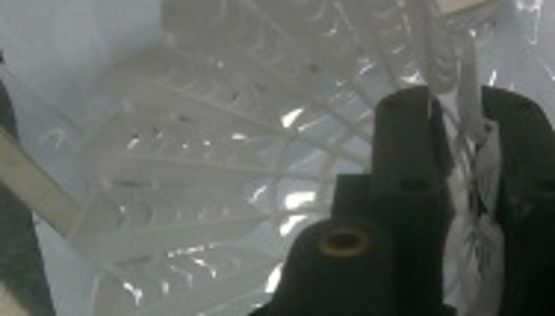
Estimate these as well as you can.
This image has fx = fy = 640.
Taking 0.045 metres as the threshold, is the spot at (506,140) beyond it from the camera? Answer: Yes.
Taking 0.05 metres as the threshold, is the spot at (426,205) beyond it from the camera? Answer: Yes.
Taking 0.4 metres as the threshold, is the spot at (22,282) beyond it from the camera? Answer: No.
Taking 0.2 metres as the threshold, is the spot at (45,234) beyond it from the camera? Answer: Yes.
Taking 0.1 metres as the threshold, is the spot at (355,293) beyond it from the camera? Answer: No.
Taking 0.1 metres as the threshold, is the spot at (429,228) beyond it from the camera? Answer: No.
